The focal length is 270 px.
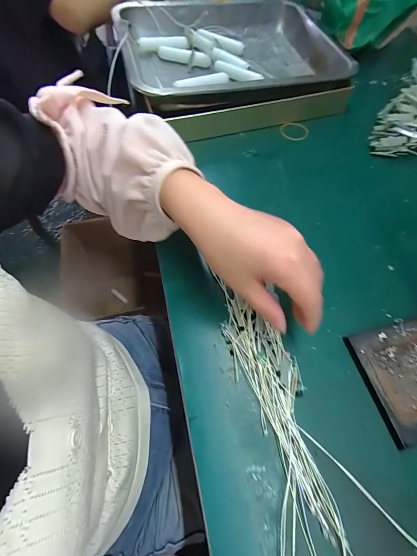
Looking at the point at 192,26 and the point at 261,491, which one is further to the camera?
the point at 192,26

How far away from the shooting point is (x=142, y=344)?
17.47 inches

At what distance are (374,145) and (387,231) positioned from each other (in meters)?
0.15

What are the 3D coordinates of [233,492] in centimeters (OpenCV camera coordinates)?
(2.1, 18.2, 23.1)

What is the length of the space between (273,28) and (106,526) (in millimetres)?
834

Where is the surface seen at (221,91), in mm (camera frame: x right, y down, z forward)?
(17, -260, 370)

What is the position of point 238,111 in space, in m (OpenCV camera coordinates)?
(0.045, -0.249, 0.396)

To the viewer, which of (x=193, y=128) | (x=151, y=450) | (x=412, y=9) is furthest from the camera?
(x=412, y=9)

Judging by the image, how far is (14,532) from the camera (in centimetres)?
17.3

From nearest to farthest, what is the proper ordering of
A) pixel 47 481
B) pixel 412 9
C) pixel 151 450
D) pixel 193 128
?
pixel 47 481 → pixel 151 450 → pixel 193 128 → pixel 412 9

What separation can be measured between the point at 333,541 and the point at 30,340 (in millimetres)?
290

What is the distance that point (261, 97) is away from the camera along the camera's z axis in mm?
390

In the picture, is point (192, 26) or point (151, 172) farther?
point (192, 26)

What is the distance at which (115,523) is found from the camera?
1.025 feet

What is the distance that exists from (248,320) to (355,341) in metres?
0.11

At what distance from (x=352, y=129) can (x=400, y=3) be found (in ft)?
0.84

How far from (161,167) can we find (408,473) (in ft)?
1.13

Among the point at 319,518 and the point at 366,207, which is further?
the point at 366,207

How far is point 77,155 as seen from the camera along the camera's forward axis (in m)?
0.27

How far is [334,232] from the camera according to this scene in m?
0.35

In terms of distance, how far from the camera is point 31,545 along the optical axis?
0.18 metres

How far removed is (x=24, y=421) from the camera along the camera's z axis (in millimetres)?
197

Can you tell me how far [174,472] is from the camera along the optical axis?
37.1cm
